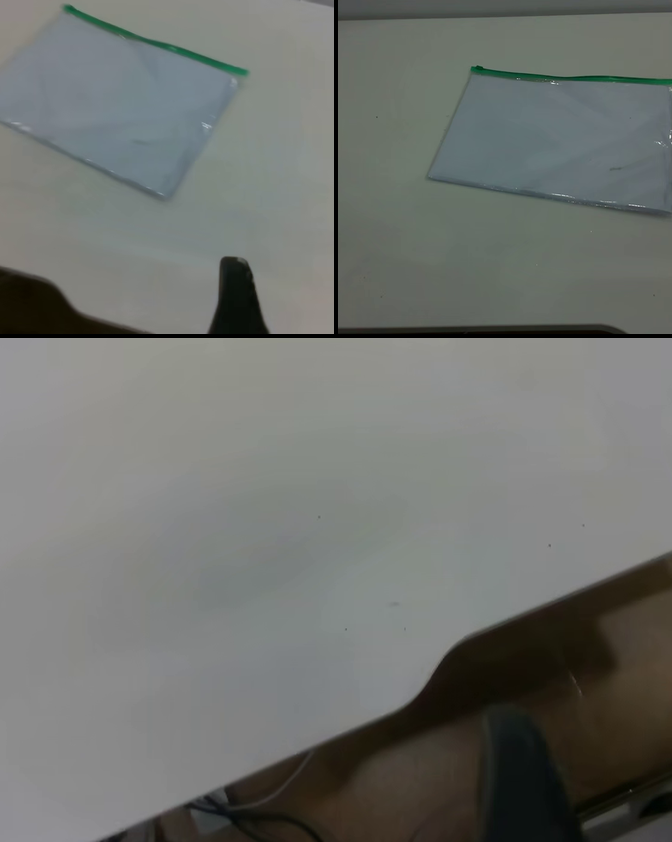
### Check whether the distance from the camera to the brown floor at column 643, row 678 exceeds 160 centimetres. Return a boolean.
False

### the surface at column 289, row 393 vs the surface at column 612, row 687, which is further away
That's the surface at column 612, row 687.

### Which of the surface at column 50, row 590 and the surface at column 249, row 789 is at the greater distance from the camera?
The surface at column 249, row 789, it's more distant.

